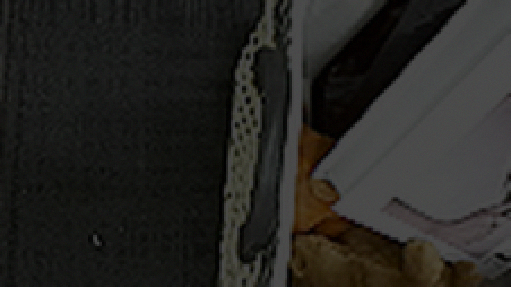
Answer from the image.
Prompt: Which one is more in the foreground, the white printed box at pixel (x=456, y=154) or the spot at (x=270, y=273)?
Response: The spot at (x=270, y=273).

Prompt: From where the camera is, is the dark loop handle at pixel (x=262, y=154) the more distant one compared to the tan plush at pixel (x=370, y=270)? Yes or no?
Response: No.

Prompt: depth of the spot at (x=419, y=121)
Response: Approx. 21.2 centimeters.

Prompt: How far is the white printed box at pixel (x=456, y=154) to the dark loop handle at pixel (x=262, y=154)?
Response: Approx. 14.7 centimeters.

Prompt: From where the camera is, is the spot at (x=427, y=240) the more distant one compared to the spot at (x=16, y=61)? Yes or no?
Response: No.

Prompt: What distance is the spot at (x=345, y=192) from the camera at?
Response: Approx. 23.4 centimeters.

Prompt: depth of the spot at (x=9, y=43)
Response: Approx. 34.6 centimeters.

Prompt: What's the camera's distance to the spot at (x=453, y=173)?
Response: Approx. 24.3 centimeters.

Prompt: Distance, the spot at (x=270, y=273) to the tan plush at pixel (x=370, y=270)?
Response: Approx. 12.0 centimeters.

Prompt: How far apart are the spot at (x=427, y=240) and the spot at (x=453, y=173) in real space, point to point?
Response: Approx. 6.4 centimeters.

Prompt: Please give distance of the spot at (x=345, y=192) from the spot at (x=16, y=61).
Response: Approx. 34.5 centimeters.

